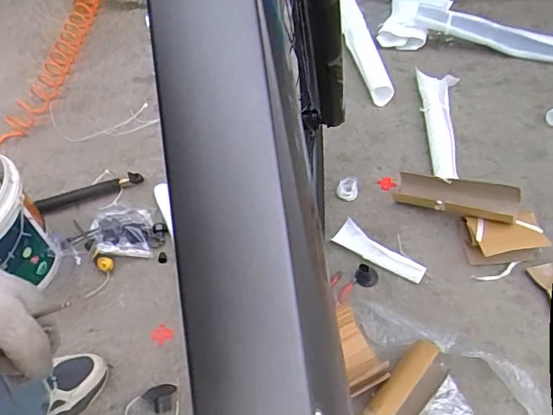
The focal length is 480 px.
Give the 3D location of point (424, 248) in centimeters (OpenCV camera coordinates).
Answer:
(31.7, 8.8, 102.4)

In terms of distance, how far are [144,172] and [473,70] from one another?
940 mm

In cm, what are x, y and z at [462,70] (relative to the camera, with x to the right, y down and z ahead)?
(51.7, -38.3, 133.3)

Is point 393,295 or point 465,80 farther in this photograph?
point 465,80

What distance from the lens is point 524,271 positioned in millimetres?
964

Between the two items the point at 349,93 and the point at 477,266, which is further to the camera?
the point at 349,93

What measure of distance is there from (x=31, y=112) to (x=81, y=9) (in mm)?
495

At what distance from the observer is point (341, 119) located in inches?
29.16

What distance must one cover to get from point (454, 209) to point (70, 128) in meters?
1.050

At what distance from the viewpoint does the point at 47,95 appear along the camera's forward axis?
1.434 metres

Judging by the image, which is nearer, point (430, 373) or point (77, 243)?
point (430, 373)

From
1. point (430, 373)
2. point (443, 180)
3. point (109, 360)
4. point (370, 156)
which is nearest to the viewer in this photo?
point (430, 373)

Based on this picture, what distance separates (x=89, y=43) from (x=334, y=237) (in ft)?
3.598

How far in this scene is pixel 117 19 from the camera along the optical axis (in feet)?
5.422

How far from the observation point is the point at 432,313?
3.048 ft

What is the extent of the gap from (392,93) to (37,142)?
0.991 m

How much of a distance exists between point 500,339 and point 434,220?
288mm

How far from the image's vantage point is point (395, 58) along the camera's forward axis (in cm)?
140.0

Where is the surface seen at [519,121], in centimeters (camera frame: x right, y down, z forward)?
(62.0, -21.9, 122.2)

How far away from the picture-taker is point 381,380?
802 millimetres

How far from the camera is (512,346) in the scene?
0.878 metres

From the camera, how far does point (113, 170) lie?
1211mm

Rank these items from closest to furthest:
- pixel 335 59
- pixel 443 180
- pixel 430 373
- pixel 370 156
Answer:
pixel 335 59 → pixel 430 373 → pixel 443 180 → pixel 370 156
